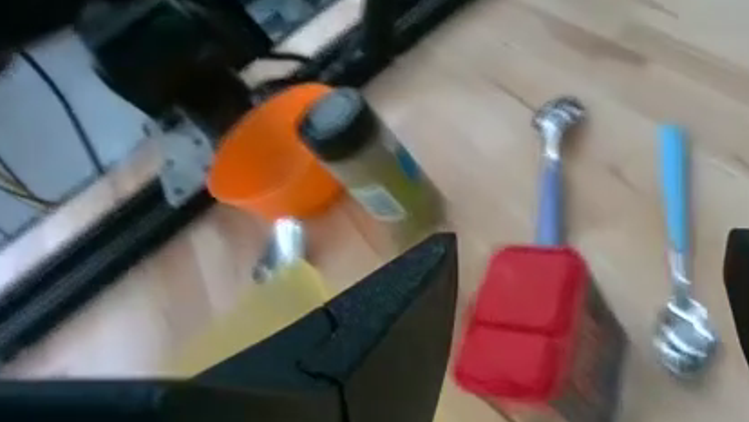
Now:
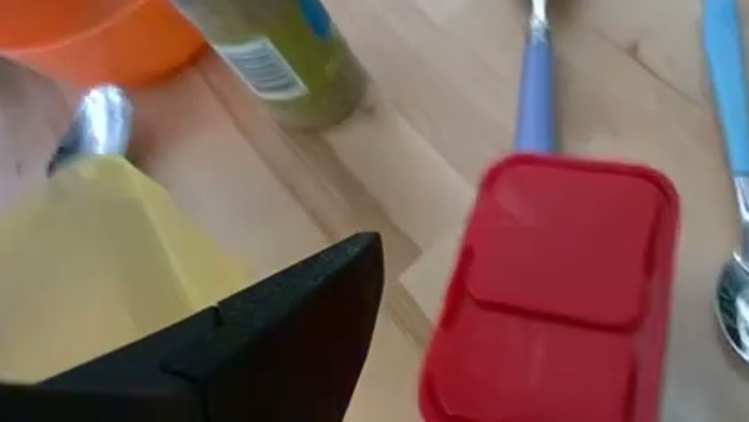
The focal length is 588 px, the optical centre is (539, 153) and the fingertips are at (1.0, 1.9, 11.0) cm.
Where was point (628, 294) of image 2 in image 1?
[554, 315]
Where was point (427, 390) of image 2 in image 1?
[458, 367]
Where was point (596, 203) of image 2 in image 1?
[542, 269]
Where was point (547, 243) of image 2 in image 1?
[518, 291]
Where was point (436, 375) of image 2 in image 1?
[463, 360]
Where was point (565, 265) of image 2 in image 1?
[526, 301]
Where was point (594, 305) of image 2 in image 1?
[537, 321]
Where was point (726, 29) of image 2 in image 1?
[672, 152]
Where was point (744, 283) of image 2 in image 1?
[673, 322]
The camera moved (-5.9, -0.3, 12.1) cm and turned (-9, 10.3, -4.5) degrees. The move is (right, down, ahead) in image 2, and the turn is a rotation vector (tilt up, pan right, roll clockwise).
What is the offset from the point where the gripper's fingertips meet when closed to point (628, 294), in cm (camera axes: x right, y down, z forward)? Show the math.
Same point in image 1: (554, 315)
Lens distortion: small
Without the rotation = (554, 315) rotated by (9, -10.3, 4.5) degrees = (440, 217)
Disparity in x = 440 - 628 = -188 px
Pixels from centre = 440 - 539 = -99 px
Depth = (focal length * move right - pixels from centre * move ahead) / disparity = (588 * (-5.9) - (-99) * 12.1) / (-188) = (-3469.2 - (-1197.9)) / (-188) = -2271.3 / (-188) = 12.1 cm
Right of the camera = (x - centre x) * depth / focal length = (628 - 539) * 12.1 / 588 = 1.8 cm
Down from the camera = (y - centre y) * depth / focal length = (294 - 153) * 12.1 / 588 = 2.9 cm
From the fingertips = (right, down, depth) - fingertips = (1.8, 2.9, 12.1) - (1.0, 1.9, 11.0) = (0.8, 1.0, 1.1) cm
Between the fingers? maybe
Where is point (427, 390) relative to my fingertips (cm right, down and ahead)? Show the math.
Same point in image 1: (458, 367)
Lens distortion: small
Without the rotation = (458, 367) rotated by (9, -10.3, 4.5) degrees = (339, 263)
Disparity in y = 263 - 390 = -127 px
Pixels from centre = 263 - 153 = 110 px
Depth = (focal length * move down - pixels from centre * move ahead) / disparity = (588 * (-0.3) - 110 * 12.1) / (-127) = (-176.4 - 1331) / (-127) = -1507.4 / (-127) = 11.9 cm
Right of the camera = (x - centre x) * depth / focal length = (427 - 539) * 11.9 / 588 = -2.3 cm
Down from the camera = (y - centre y) * depth / focal length = (390 - 153) * 11.9 / 588 = 4.8 cm
From the fingertips = (right, down, depth) - fingertips = (-2.3, 4.8, 11.9) - (1.0, 1.9, 11.0) = (-3.3, 2.9, 0.9) cm
Between the fingers? no
